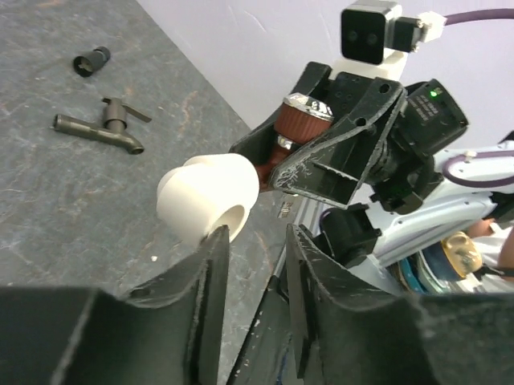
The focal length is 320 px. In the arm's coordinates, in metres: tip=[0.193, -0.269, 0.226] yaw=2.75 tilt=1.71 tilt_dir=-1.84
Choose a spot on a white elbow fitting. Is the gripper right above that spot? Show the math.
White elbow fitting: pixel (206, 194)
Where the gripper would land: (83, 369)
Error right in the image ≈ -0.031 m (as if seen from straight overhead; perspective puts the point's pixel right of the landing spot)
Error up in the image ≈ 0.004 m
Image right, in the arm's axes = (cos(yaw), sin(yaw)) = (cos(2.75), sin(2.75)) = (-0.924, 0.382)
Image up, in the arm's axes = (-sin(yaw), cos(yaw)) = (-0.382, -0.924)
Move = error right * image right + error up * image up = -0.031 * (-0.924, 0.382) + 0.004 * (-0.382, -0.924) = (0.027, -0.016) m
New position = tip + move = (0.193, -0.269) + (0.027, -0.016) = (0.220, -0.285) m
Length of the move = sqrt(0.027^2 + (-0.016)^2) = 0.031 m
Lined up (within 0.02 m)? 0.031 >= 0.02, so no
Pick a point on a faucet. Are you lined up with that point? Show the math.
Faucet: pixel (113, 134)
Where the gripper would land: (83, 369)
Error right in the image ≈ -0.082 m (as if seen from straight overhead; perspective puts the point's pixel right of the landing spot)
Error up in the image ≈ 0.252 m
Image right, in the arm's axes = (cos(yaw), sin(yaw)) = (cos(2.75), sin(2.75)) = (-0.924, 0.382)
Image up, in the arm's axes = (-sin(yaw), cos(yaw)) = (-0.382, -0.924)
Move = error right * image right + error up * image up = -0.082 * (-0.924, 0.382) + 0.252 * (-0.382, -0.924) = (-0.020, -0.264) m
New position = tip + move = (0.193, -0.269) + (-0.020, -0.264) = (0.173, -0.533) m
Length of the move = sqrt((-0.020)^2 + (-0.264)^2) = 0.265 m
Lined up (within 0.02 m)? 0.265 >= 0.02, so no
